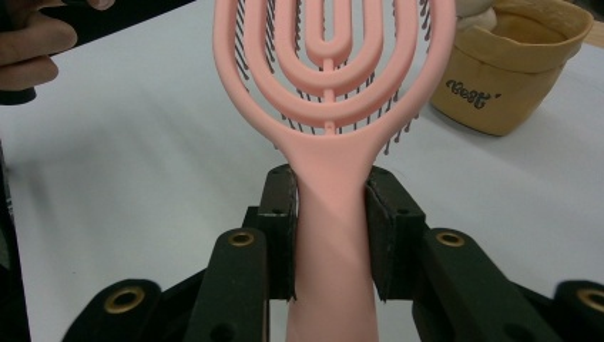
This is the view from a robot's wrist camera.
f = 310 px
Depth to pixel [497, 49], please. It's 19.4 cm away.
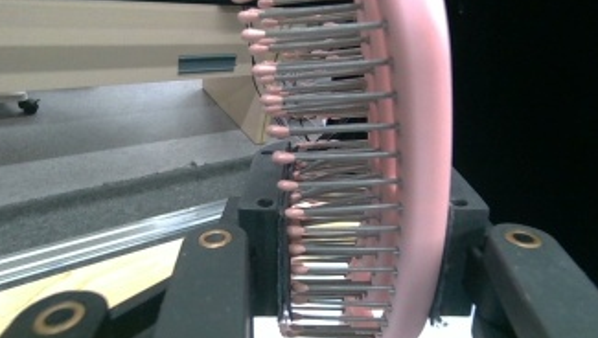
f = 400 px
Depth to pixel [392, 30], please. It's 6.5 cm away.
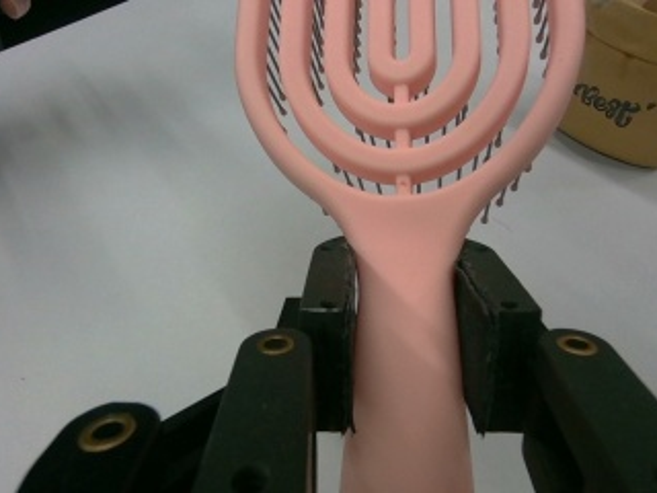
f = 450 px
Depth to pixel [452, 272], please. It's 7.8 cm away.
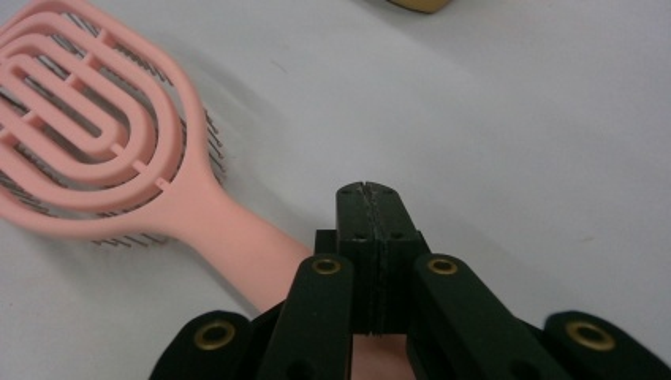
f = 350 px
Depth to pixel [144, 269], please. It's 12.5 cm away.
